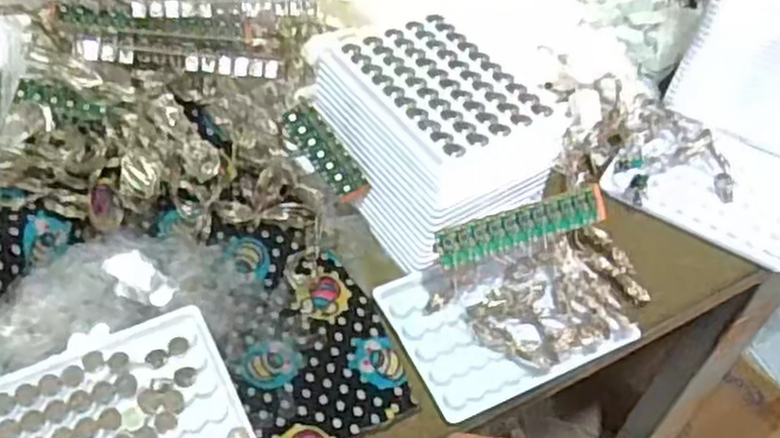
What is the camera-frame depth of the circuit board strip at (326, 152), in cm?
44.7
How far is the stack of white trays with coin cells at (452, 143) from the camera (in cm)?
47.2
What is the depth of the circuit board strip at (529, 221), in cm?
42.5
